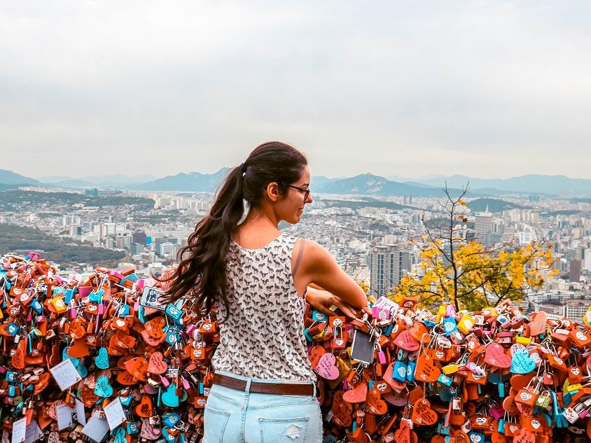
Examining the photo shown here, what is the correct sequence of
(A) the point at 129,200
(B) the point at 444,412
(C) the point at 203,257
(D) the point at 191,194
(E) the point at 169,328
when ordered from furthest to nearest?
(A) the point at 129,200
(D) the point at 191,194
(E) the point at 169,328
(B) the point at 444,412
(C) the point at 203,257

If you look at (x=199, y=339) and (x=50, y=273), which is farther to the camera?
(x=50, y=273)

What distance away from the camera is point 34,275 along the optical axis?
2.97 metres

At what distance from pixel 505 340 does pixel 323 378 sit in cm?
68

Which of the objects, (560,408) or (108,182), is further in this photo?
(108,182)

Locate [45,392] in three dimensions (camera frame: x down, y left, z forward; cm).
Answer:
(86, 125, 288)

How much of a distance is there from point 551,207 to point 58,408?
936 inches

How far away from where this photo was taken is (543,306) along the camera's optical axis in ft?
21.1

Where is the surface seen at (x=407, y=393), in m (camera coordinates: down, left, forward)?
(0.63, -0.41, 2.11)

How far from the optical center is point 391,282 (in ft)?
24.9

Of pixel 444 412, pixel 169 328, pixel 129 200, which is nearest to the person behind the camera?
pixel 444 412

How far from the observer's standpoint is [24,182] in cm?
2457

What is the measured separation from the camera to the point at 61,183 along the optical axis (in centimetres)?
2972

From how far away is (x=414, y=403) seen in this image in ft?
6.81

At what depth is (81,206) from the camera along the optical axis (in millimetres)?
18671

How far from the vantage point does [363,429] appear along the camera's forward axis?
2.17 m

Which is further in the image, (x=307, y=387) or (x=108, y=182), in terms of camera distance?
(x=108, y=182)

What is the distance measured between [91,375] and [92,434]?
274 mm

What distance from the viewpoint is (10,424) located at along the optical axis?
115 inches

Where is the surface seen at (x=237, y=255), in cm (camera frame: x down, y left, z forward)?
(10, 18, 173)

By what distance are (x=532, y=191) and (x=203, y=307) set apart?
33435 mm

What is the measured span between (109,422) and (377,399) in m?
1.27

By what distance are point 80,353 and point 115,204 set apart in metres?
15.8
